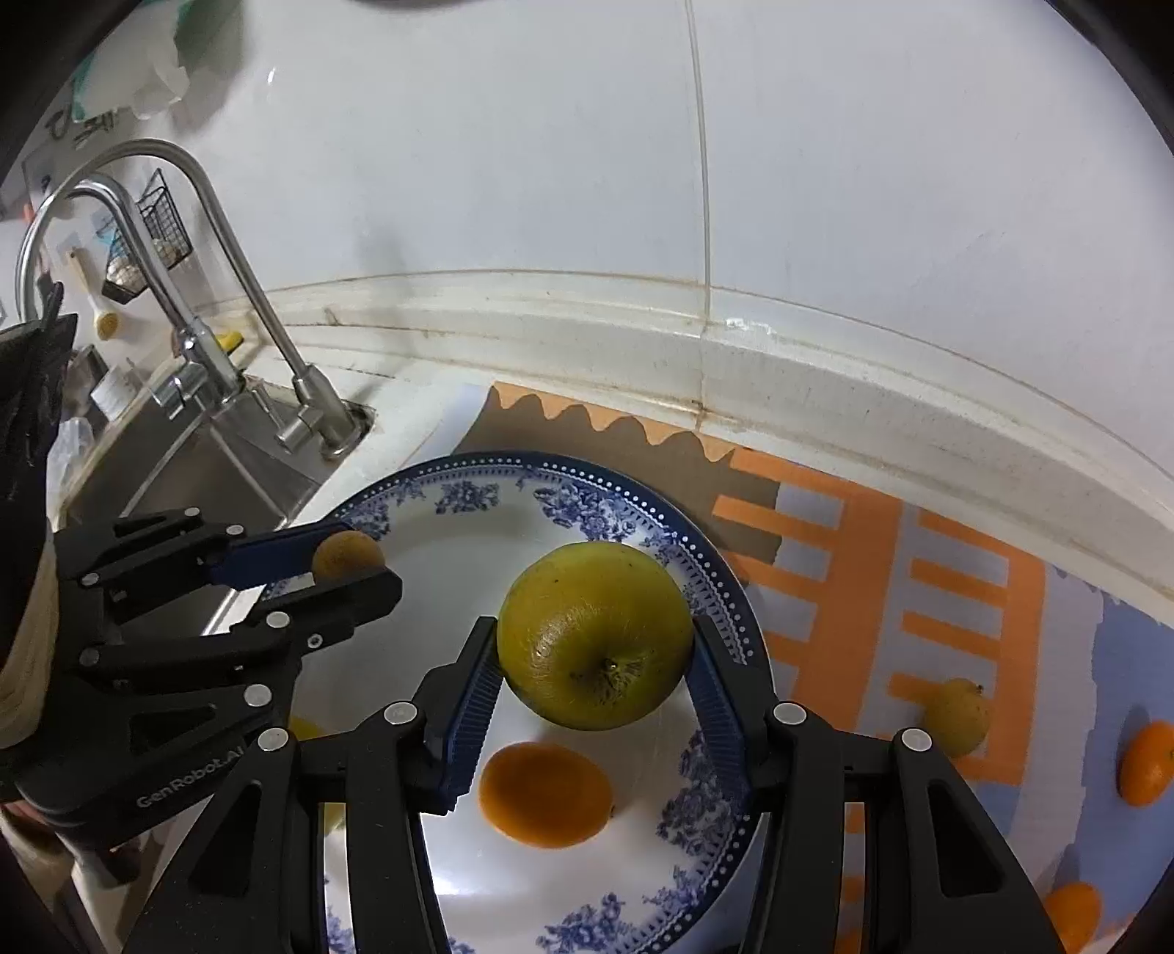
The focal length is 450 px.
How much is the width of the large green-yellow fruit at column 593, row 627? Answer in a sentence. Edge to edge, the large green-yellow fruit at column 593, row 627 spans 4.6 centimetres.
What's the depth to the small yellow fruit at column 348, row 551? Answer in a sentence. The small yellow fruit at column 348, row 551 has a depth from the camera of 14.3 centimetres.
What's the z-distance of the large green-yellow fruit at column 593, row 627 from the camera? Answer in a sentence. Measured from the camera, the large green-yellow fruit at column 593, row 627 is 9.6 centimetres away.
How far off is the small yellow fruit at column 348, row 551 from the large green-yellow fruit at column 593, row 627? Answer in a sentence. The vector from the large green-yellow fruit at column 593, row 627 to the small yellow fruit at column 348, row 551 has a length of 9.9 centimetres.
